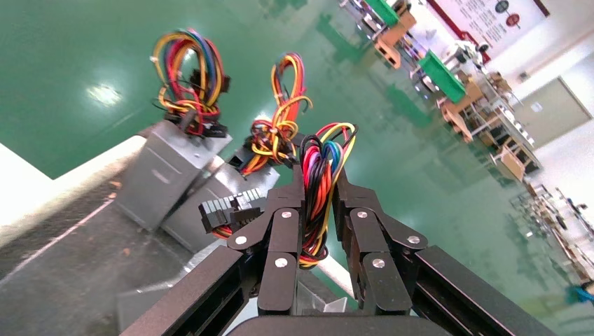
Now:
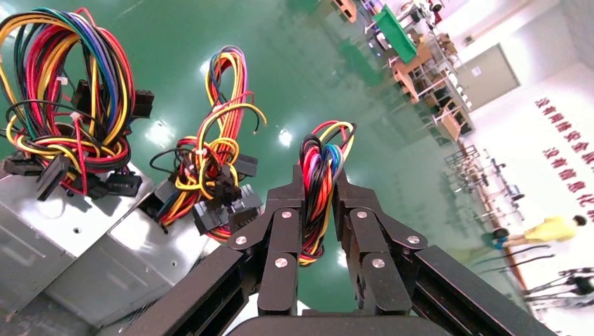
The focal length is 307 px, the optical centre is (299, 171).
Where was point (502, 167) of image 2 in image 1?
[582, 208]
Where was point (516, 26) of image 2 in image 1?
[577, 59]
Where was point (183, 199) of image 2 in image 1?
[258, 159]
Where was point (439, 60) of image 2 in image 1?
[492, 98]
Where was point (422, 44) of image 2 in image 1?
[471, 84]
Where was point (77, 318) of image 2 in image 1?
[181, 246]
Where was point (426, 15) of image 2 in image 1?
[473, 56]
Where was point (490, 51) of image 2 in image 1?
[550, 85]
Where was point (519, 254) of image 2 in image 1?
out of view
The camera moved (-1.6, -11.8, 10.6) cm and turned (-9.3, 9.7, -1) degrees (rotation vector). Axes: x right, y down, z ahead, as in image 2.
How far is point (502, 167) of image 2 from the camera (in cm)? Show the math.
In image 1: (582, 208)
Lens distortion: small
Without the rotation = (582, 208) rotated by (9.3, -9.7, 1) degrees = (497, 160)
Parallax in y = 160 - 167 = -7 px, too small to triangulate
Depth ≈ 588.3 cm
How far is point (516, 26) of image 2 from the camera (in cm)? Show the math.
In image 1: (577, 59)
Lens distortion: small
Without the rotation = (577, 59) rotated by (9.3, -9.7, 1) degrees = (511, 22)
Parallax in x = 511 - 516 = -5 px, too small to triangulate
Depth ≈ 551.1 cm
